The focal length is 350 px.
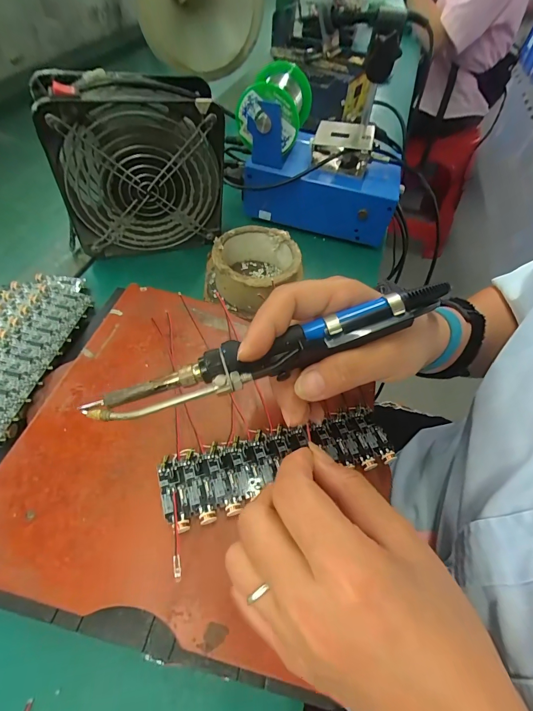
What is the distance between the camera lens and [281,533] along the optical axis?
14.4 centimetres

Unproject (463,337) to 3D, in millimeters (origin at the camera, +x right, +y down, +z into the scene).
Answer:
(156, -14, 274)

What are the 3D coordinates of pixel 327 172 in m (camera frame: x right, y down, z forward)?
(0.072, -0.215, 0.406)

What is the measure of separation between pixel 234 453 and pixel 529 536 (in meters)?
0.17

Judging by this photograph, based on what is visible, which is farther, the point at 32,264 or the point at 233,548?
the point at 32,264

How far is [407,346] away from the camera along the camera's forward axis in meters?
0.20

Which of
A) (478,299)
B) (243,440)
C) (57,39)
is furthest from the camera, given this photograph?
(57,39)

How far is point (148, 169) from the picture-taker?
313 mm

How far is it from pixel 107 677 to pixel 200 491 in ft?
0.35

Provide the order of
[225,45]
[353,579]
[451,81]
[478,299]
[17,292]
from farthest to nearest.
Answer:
[451,81], [225,45], [478,299], [17,292], [353,579]

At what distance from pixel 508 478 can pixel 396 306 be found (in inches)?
4.70

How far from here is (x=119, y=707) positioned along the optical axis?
18.5 cm

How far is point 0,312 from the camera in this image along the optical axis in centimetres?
29.3

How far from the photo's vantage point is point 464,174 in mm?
1350

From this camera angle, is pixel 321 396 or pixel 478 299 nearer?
pixel 321 396

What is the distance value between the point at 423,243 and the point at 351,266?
1.41 meters

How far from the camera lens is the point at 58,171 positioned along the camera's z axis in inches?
11.66

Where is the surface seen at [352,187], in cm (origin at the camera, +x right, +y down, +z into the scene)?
(9.8, -19.1, 39.3)

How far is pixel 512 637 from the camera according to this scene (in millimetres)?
169

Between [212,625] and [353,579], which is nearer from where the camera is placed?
[353,579]

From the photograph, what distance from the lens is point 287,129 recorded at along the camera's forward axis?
1.202ft

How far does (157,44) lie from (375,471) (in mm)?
639

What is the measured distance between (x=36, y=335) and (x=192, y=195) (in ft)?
0.65
